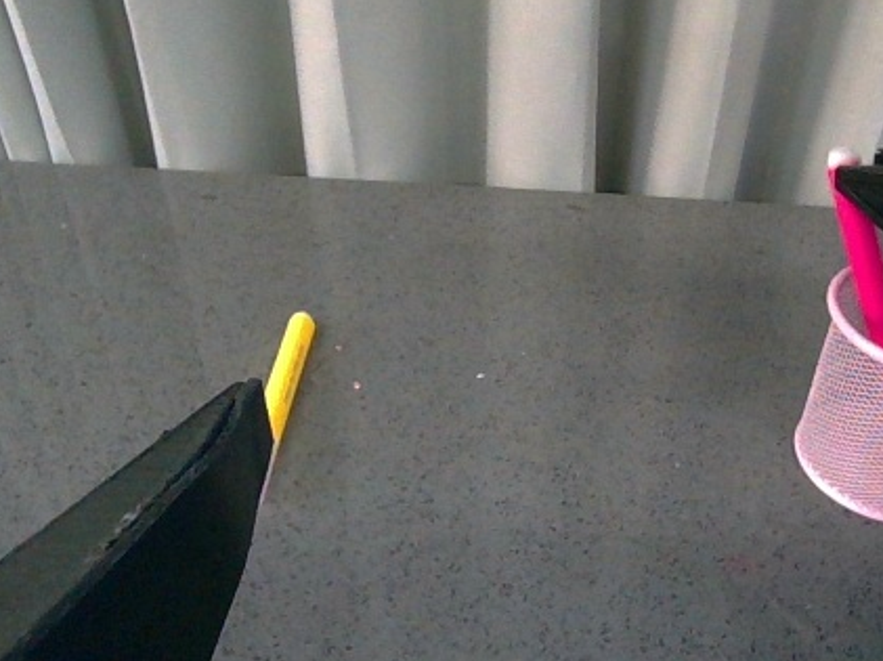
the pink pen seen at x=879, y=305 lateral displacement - Right: 15.2 cm
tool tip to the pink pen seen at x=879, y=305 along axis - 23.2 cm
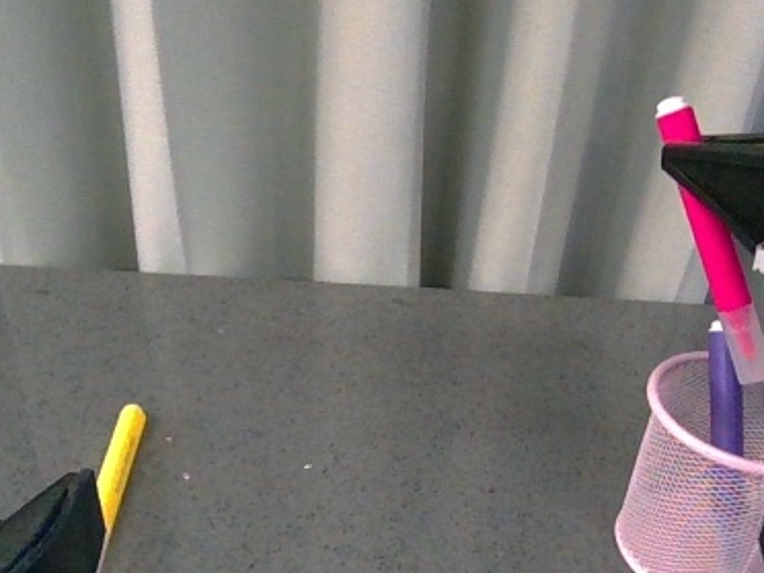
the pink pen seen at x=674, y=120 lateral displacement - Right: 11.8 cm
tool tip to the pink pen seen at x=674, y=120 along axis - 23.7 cm
